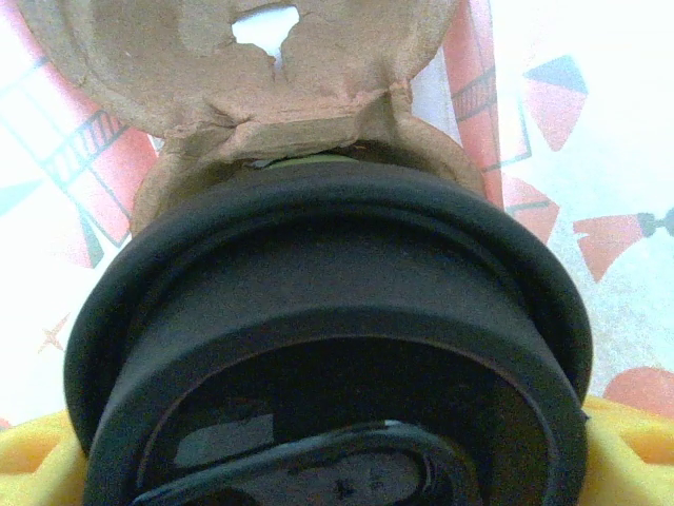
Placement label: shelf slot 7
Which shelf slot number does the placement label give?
The label gives shelf slot 7.
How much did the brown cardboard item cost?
Can't tell from the photo
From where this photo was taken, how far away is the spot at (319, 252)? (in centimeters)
6.3
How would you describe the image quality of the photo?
Grainy and soft, with overexposed bright areas
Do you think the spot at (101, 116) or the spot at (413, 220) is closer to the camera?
spot at (413, 220)
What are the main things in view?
A black gripper or camera housing, brown molded cardboard, patterned cloth, yellow gripper parts
